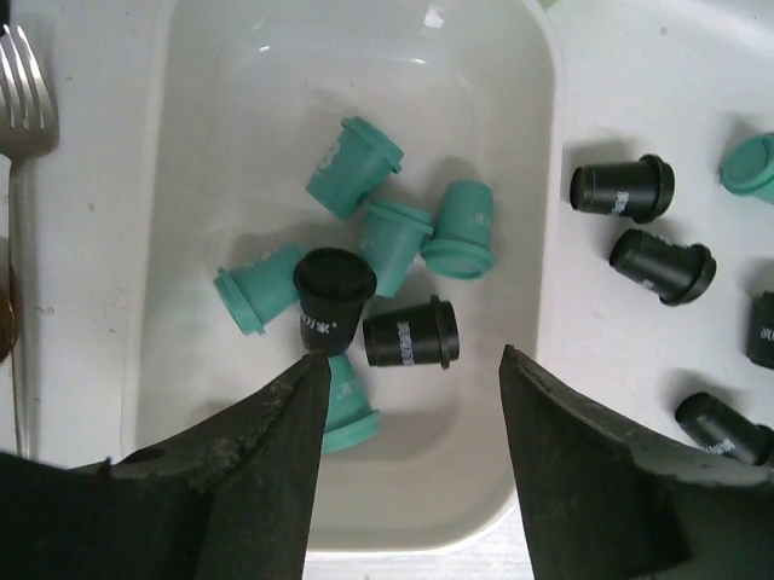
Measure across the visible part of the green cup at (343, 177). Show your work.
Actual size ~ 4.2 cm
Endpoints: (322, 203), (381, 133)
Size in pixels = sqrt((381 - 322)**2 + (203 - 133)**2) = 92 px
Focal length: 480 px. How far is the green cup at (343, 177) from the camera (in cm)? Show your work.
Depth = focal length * actual size / size in pixels = 480 * 4.2 / 92 = 21.9 cm
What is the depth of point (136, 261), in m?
0.171
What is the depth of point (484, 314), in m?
0.254
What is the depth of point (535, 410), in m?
0.105
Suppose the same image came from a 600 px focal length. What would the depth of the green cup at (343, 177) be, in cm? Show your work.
Depth = focal length * actual size / size in pixels = 600 * 4.2 / 92 = 27.4 cm
